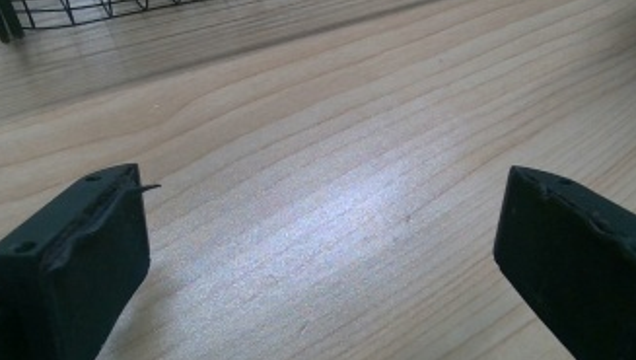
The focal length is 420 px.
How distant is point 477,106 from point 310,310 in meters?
0.112

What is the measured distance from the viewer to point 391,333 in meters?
0.117

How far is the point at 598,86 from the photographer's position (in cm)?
20.1

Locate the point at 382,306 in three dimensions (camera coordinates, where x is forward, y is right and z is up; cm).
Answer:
(12.1, 1.8, -3.6)

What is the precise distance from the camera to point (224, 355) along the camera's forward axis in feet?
0.346

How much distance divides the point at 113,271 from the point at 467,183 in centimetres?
12.0

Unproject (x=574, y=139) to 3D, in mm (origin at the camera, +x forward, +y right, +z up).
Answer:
(178, 104, 17)

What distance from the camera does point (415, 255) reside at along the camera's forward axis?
13.3 centimetres

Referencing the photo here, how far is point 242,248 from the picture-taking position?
4.82 inches

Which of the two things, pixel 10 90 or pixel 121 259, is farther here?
pixel 10 90

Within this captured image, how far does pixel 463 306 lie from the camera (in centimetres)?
12.7

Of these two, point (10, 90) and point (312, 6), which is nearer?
point (10, 90)

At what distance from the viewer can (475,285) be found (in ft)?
0.430

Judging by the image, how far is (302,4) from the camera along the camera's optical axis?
0.192 meters

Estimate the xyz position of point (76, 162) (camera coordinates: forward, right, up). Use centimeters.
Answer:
(12.6, -7.5, 0.5)

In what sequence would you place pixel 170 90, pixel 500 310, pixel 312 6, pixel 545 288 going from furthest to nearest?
pixel 312 6 > pixel 170 90 > pixel 500 310 > pixel 545 288

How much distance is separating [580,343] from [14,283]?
0.296ft

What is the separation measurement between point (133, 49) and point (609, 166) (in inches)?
7.53

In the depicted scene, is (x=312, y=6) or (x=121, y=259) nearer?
(x=121, y=259)

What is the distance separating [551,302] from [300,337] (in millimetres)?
61

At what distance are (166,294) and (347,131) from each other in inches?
3.29

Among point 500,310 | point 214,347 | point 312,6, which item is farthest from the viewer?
point 312,6

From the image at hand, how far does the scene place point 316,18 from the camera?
188mm
